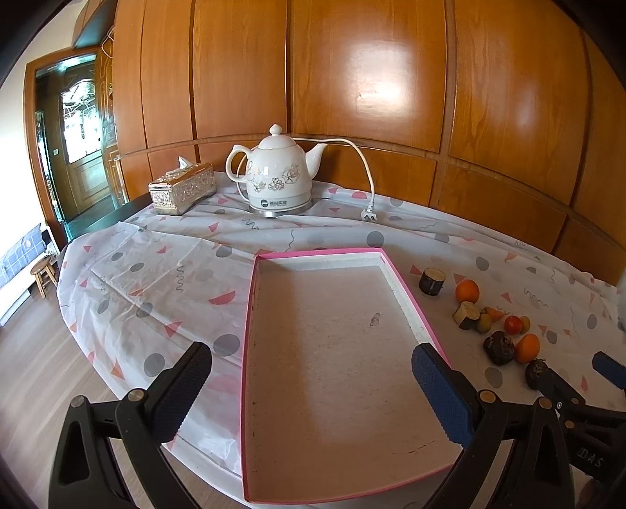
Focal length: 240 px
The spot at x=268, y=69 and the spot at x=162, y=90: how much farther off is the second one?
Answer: ~13.2 centimetres
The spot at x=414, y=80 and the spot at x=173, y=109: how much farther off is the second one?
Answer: ~27.1 centimetres
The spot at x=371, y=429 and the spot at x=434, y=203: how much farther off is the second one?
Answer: ~33.5 centimetres
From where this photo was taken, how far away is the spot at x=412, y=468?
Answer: ~13.9 centimetres
